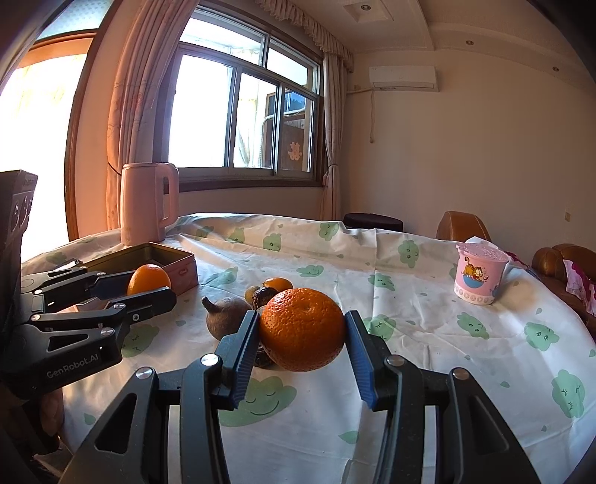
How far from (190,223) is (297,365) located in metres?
0.570

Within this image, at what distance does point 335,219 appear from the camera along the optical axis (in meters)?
2.486

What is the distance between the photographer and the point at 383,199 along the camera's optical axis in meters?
2.407

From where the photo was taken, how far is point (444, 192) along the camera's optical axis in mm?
1981

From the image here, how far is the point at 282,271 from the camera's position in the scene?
0.392 m

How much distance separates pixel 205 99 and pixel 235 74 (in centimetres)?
34.2

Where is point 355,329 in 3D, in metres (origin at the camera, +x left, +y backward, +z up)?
(-0.025, -0.099, -0.033)

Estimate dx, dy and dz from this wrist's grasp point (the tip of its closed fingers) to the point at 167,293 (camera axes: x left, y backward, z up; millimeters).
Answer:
(95, -11, 11)

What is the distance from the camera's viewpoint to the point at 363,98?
7.184 ft

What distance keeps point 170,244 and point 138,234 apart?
102 millimetres

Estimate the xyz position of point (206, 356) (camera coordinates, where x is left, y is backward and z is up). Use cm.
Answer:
(3.5, -7.5, -3.8)

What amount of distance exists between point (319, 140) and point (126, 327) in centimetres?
256.1

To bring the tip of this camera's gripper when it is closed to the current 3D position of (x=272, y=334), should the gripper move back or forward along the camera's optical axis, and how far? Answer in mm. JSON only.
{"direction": "back", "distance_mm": 26}

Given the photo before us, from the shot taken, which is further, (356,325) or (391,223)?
(391,223)

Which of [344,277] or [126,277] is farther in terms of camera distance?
[344,277]

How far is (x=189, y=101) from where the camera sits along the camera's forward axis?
1.137m

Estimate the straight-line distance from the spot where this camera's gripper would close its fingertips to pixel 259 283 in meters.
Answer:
0.218

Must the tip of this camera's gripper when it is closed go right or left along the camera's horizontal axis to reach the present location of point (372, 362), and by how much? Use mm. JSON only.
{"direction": "right", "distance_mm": 25}

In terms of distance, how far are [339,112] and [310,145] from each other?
516mm

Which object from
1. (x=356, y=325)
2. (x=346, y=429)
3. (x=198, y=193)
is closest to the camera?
(x=356, y=325)

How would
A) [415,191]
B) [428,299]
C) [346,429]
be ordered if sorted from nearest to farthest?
[346,429] < [428,299] < [415,191]

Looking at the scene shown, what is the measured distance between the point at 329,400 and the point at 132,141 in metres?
1.271

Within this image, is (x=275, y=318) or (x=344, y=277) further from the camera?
(x=344, y=277)

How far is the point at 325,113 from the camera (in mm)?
2093

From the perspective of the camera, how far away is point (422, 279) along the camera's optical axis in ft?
1.245

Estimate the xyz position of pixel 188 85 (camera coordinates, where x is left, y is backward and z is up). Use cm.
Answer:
(75.1, -107.5, 115.0)

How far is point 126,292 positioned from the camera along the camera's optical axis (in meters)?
0.144
